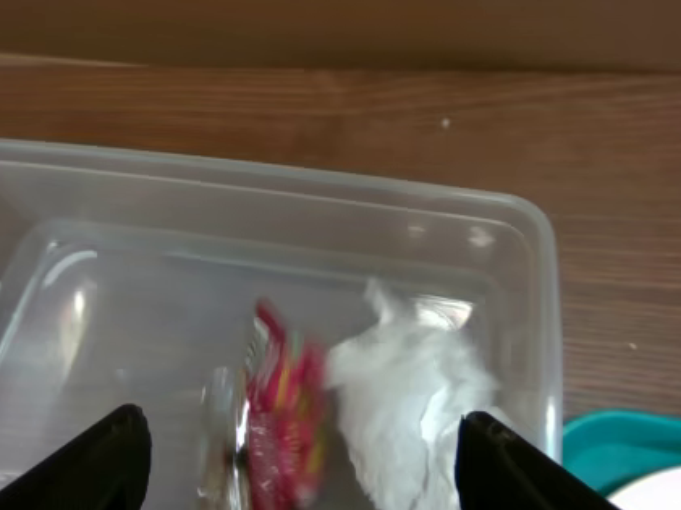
Before grasping the teal tray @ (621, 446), what lateral and vertical alignment move is needed? -> 0.159 meters to the right; 0.132 meters down
Tell me the along-axis distance from the gripper's tips to the teal tray. -> About 0.120 meters
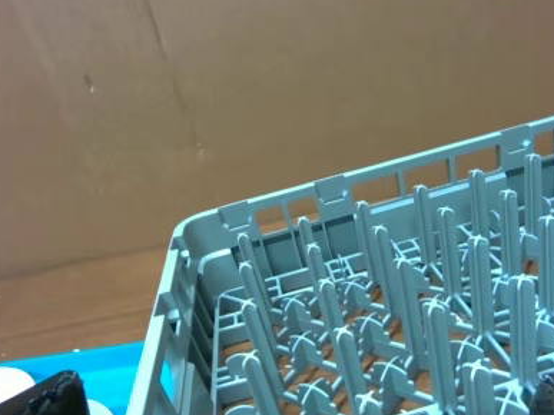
Tell me the along-axis distance from the gripper's tips to the dish rack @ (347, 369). -> About 0.129 meters
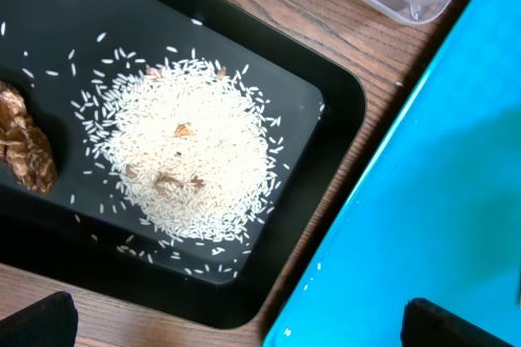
Tell me the along-axis distance from the gripper's tips to the teal tray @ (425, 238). -> About 0.166 meters
